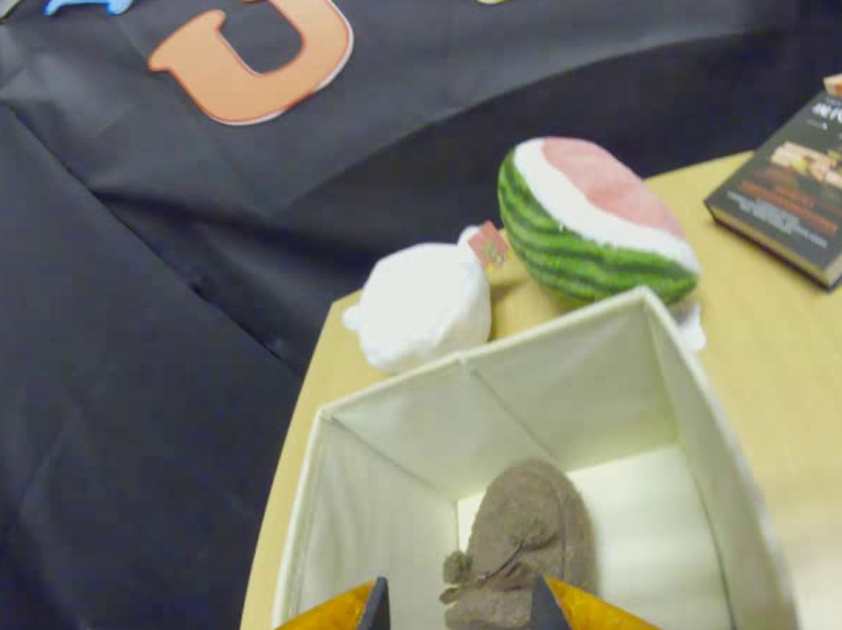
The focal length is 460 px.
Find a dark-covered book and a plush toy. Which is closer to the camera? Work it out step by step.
Dark-covered book: pixel (790, 186), depth: about 32.8 cm
Plush toy: pixel (418, 317), depth: about 40.9 cm
Compare the depths: 32.8 < 40.9
Closer to the camera: dark-covered book
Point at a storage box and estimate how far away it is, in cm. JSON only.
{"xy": [581, 395], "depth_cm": 25.6}
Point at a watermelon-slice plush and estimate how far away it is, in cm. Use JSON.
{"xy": [594, 231], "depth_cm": 32.4}
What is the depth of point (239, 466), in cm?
82.3
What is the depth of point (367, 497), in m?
0.268
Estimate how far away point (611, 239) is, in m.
0.319
